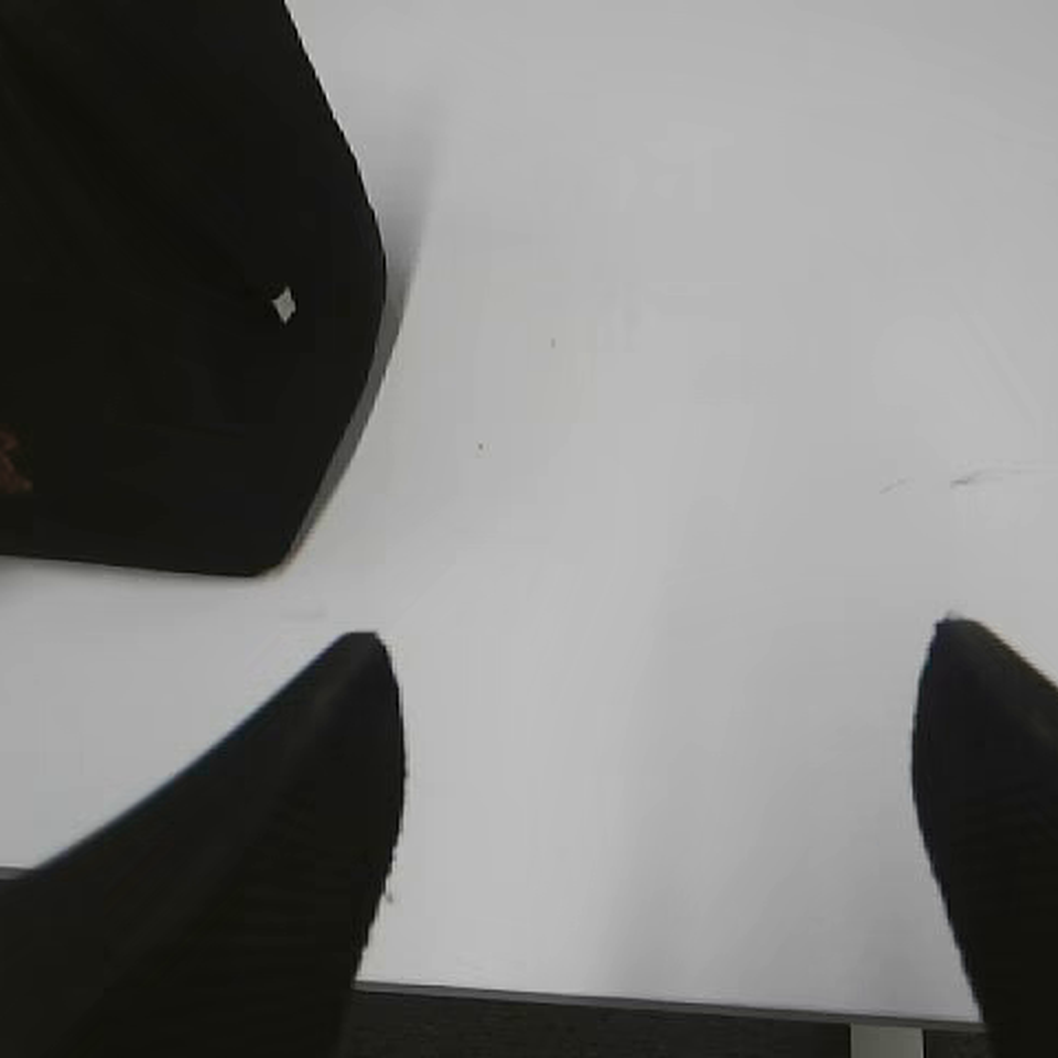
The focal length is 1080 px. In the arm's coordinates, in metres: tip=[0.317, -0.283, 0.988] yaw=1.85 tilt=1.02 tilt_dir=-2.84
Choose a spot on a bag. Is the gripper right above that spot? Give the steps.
Bag: at (164, 265)
Where the gripper would land: (683, 1019)
Offset right in the picture ≈ -0.147 m
Offset up in the picture ≈ 0.189 m
Picture right, in the arm's axes = (cos(yaw), sin(yaw)) = (cos(1.85), sin(1.85)) = (-0.276, 0.961)
Picture up, in the arm's axes = (-sin(yaw), cos(yaw)) = (-0.961, -0.276)
Move = offset right · picture right + offset up · picture up = -0.147 · (-0.276, 0.961) + 0.189 · (-0.961, -0.276) = (-0.141, -0.193) m
New position = tip + move = (0.317, -0.283) + (-0.141, -0.193) = (0.176, -0.476) m
Length of the move = √((-0.141)² + (-0.193)²) = 0.239 m
Lined up (within 0.02 m)? 0.239 ≥ 0.02, so no
